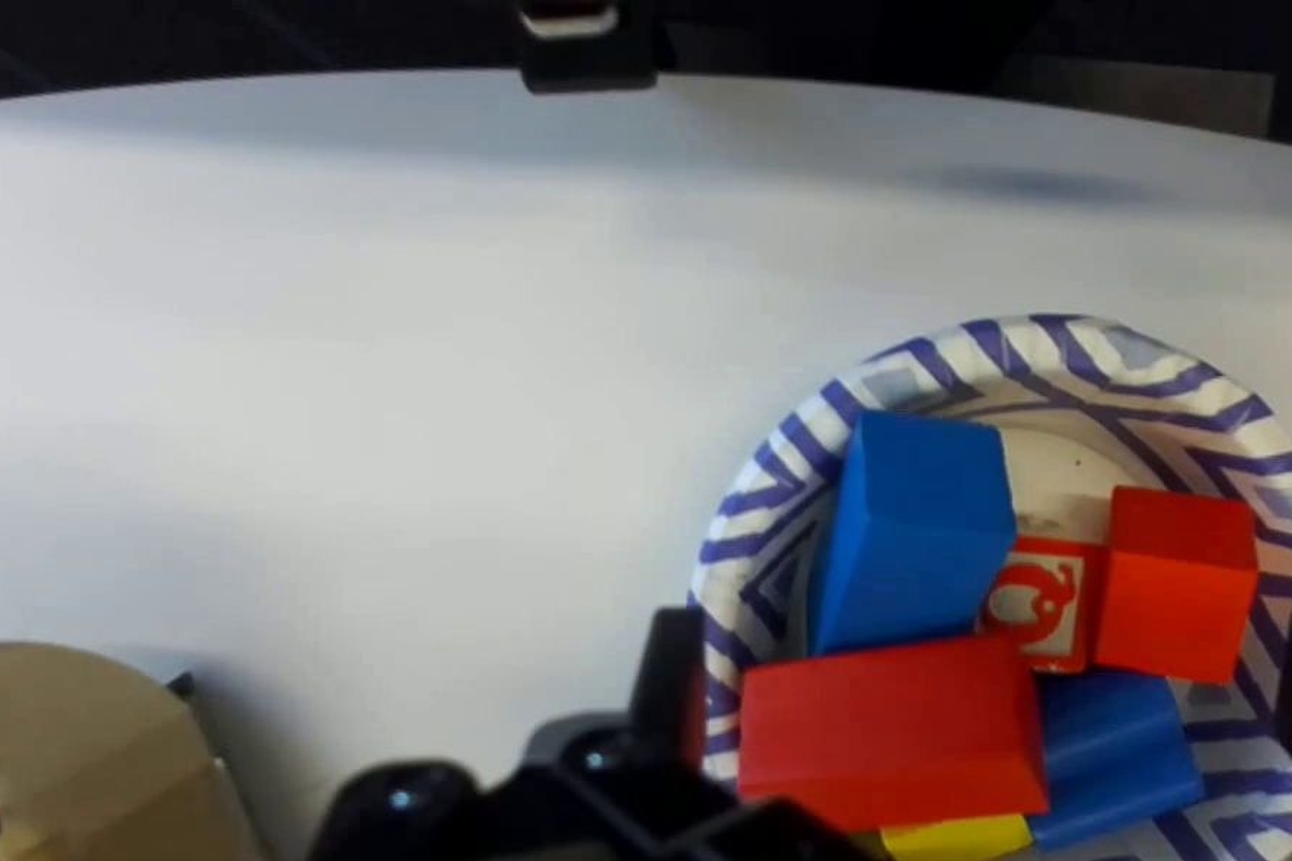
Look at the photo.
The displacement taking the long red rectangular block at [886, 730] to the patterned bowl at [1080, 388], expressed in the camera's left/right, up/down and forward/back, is 1.7 inches right, 2.8 inches up and 0.6 inches forward.
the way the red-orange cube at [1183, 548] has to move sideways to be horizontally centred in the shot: left.
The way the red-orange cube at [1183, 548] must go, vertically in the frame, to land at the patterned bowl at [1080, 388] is up.
